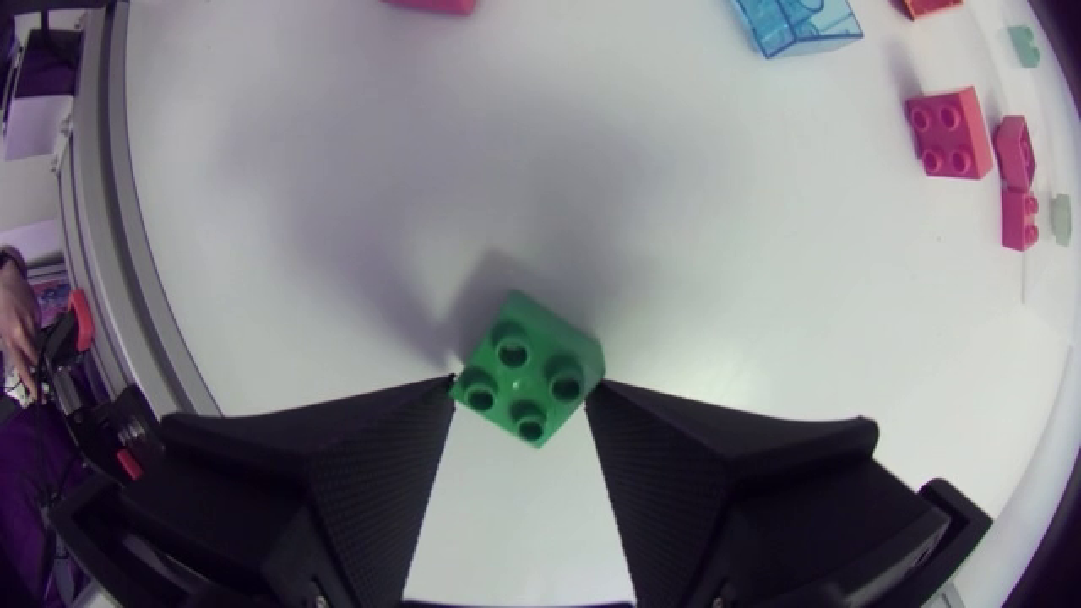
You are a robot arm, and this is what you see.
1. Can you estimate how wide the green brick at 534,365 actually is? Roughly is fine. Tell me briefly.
I'd say 4 centimetres.
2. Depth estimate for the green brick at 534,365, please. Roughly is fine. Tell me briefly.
Roughly 11 centimetres from the viewpoint.
